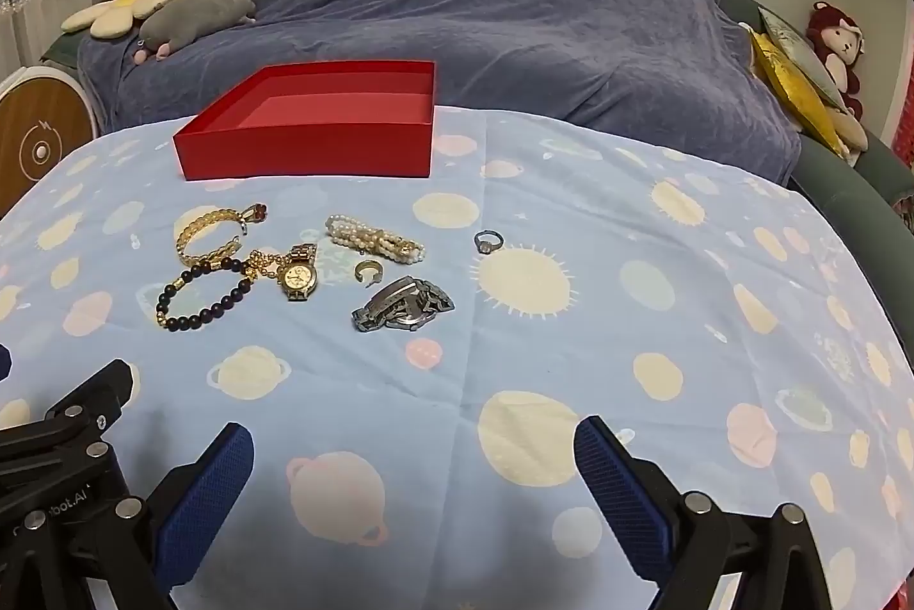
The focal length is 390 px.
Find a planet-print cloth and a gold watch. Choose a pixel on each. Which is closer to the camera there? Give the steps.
Planet-print cloth: at (415, 557), depth ≈ 13.7 cm
Gold watch: at (297, 276), depth ≈ 23.1 cm
Comparison: 13.7 < 23.1
Closer: planet-print cloth
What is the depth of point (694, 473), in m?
0.152
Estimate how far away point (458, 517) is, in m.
0.148
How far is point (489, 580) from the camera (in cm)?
12.9
